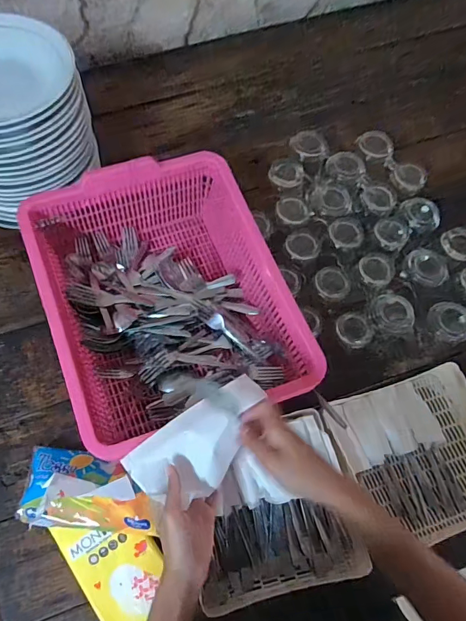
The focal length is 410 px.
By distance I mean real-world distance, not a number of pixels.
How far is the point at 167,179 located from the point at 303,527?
0.529 m

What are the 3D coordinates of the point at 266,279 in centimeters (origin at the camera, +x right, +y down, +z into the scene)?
(4.2, -3.7, 58.7)

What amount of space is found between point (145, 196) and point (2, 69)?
255 millimetres

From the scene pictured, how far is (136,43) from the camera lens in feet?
3.141

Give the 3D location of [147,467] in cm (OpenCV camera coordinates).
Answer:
(-9.4, 17.4, 42.2)

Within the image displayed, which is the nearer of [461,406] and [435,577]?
[435,577]

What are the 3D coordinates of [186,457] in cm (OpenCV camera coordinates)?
(-5.3, 16.6, 43.7)

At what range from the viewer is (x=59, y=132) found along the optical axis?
2.171 feet

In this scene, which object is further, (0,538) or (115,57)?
(115,57)

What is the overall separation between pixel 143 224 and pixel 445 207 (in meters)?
0.595

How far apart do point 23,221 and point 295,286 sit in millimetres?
386

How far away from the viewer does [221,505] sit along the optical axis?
48.5 cm

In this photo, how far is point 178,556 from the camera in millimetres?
364

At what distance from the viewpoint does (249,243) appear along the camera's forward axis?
0.607m

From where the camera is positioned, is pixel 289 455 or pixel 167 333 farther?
pixel 167 333

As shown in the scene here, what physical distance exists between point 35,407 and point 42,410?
12mm

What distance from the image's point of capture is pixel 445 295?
2.202 feet

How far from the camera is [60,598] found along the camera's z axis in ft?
1.482

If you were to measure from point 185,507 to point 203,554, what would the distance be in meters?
0.050

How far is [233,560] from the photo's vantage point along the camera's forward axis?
0.483m

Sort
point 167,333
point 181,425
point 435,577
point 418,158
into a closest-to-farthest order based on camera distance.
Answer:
point 435,577, point 181,425, point 167,333, point 418,158

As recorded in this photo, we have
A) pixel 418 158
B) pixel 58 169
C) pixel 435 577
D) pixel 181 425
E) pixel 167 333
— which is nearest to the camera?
pixel 435 577

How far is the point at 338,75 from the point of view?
2.895ft
